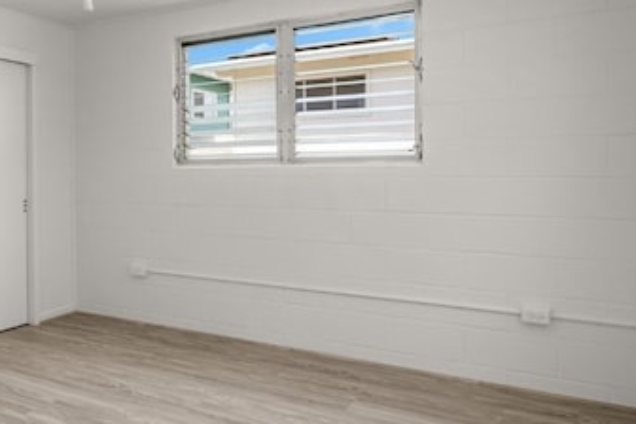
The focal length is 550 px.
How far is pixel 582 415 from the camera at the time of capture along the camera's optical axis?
309cm

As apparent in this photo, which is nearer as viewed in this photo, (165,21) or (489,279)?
(489,279)

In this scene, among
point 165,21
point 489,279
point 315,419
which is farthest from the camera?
point 165,21

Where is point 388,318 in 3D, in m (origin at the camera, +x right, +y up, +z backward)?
(0.42, -0.66, -3.69)

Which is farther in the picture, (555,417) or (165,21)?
(165,21)

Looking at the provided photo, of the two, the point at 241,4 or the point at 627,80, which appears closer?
the point at 627,80

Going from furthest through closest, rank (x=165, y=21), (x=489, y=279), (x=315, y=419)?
(x=165, y=21), (x=489, y=279), (x=315, y=419)

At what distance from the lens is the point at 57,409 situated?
9.19 feet

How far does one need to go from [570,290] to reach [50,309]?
3.82 metres

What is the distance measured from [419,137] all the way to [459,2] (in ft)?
2.74

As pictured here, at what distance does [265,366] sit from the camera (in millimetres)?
3609

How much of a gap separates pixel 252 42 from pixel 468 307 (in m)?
2.33

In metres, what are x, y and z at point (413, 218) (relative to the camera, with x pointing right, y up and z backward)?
(0.57, -0.03, -3.58)

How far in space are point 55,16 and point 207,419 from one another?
3.38m

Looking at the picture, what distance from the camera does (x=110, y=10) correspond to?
4.10 metres

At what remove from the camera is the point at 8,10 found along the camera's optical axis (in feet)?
12.8

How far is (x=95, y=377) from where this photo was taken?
10.7ft

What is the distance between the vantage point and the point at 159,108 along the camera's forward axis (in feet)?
14.0

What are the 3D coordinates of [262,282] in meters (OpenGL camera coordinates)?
(-0.43, -0.50, -4.02)

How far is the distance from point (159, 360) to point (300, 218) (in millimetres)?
1336

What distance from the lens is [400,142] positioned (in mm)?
3641

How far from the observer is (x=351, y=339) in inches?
150

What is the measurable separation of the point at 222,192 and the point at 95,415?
6.02 feet
